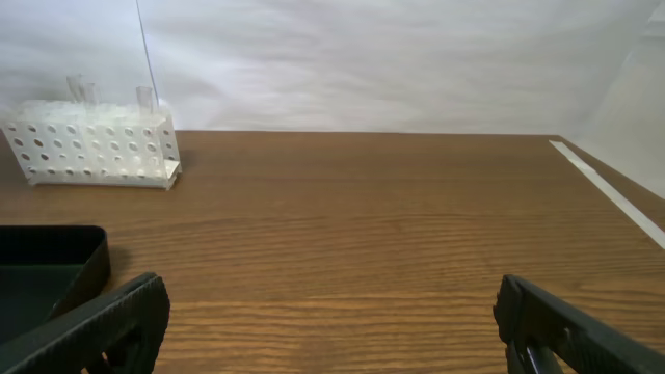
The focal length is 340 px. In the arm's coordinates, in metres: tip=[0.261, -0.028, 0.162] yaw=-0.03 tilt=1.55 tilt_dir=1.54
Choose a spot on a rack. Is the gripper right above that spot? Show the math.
Rack: at (94, 145)
Spot straight below the gripper: below the image
Offset right in the image ≈ -0.290 m
Offset up in the image ≈ 0.307 m
Image right, in the arm's axes = (cos(yaw), sin(yaw)) = (cos(-0.03), sin(-0.03)) = (1.000, -0.030)
Image up, in the arm's axes = (-sin(yaw), cos(yaw)) = (0.030, 1.000)
Move = offset right * image right + offset up * image up = -0.290 * (1.000, -0.030) + 0.307 * (0.030, 1.000) = (-0.281, 0.316) m
New position = tip + move = (0.261, -0.028) + (-0.281, 0.316) = (-0.020, 0.288) m
Length of the move = sqrt((-0.281)^2 + 0.316^2) = 0.423 m
Lined up (within 0.02 m)? 0.423 >= 0.02, so no
